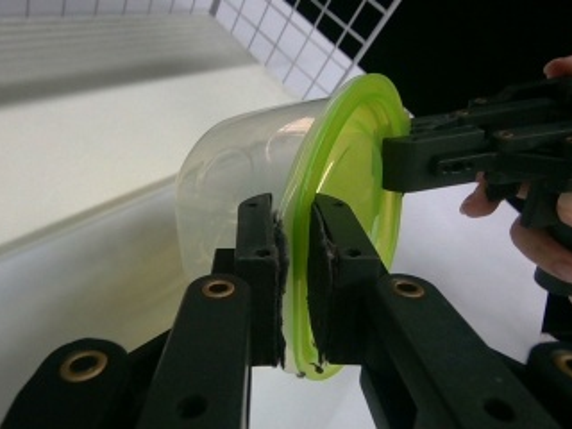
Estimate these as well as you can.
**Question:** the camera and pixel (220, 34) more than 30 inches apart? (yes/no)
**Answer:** No

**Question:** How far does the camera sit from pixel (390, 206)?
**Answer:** 7.0 inches

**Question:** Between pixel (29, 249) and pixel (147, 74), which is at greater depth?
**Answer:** Pixel (147, 74)

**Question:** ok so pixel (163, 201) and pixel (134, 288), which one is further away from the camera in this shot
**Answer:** Pixel (163, 201)

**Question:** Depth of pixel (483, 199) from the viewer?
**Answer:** 8.2 inches

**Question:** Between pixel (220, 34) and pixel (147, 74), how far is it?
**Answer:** 4.7 inches

